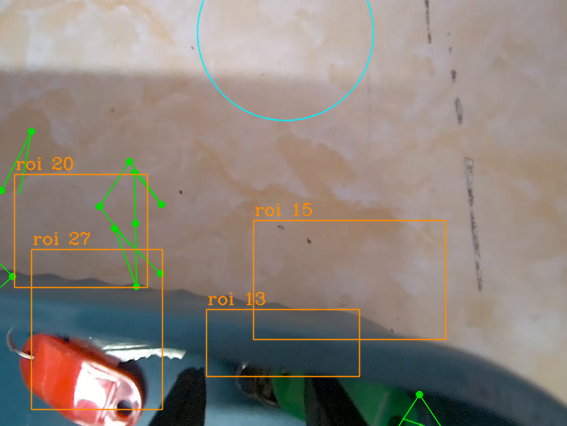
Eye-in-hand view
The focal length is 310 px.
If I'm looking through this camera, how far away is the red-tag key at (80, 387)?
roughly 10.9 centimeters
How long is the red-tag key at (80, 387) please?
roughly 5.4 centimeters
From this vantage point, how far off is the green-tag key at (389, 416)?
roughly 10.3 centimeters
